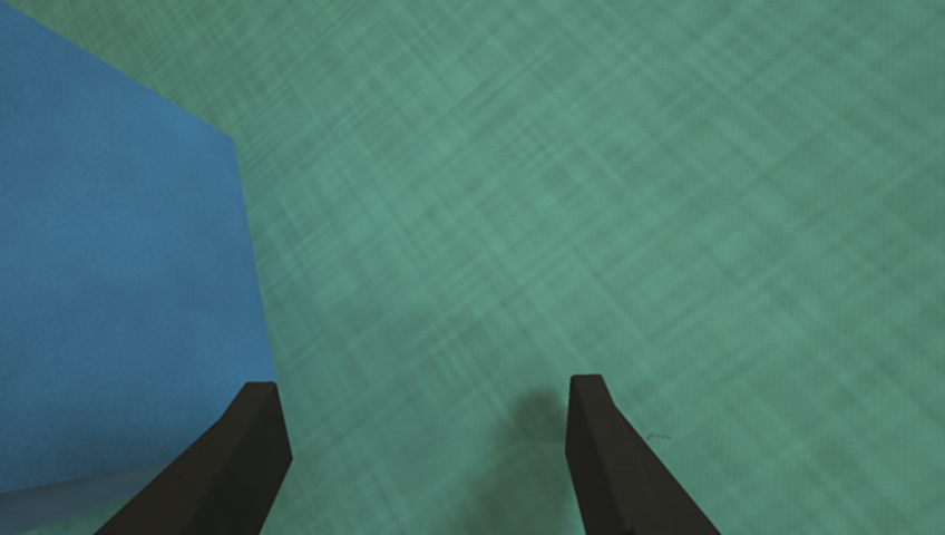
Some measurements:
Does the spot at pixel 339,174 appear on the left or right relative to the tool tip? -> left
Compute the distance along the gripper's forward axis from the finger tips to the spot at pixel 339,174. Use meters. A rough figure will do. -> 0.06 m
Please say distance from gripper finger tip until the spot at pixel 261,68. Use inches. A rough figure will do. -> 5 in
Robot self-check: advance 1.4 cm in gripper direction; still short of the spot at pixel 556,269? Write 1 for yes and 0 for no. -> 1
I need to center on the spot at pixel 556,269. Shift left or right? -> right
